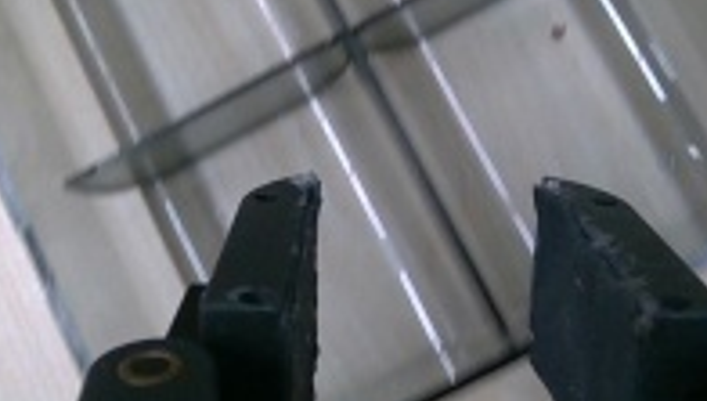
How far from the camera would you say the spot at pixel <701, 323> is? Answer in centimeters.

6.9

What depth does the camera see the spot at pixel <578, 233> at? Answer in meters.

0.089

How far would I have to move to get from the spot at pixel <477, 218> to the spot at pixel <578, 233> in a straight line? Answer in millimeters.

72

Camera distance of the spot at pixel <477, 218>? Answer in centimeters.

16.2

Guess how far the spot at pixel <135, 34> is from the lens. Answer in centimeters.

17.2

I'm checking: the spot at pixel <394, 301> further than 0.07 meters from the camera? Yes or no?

yes

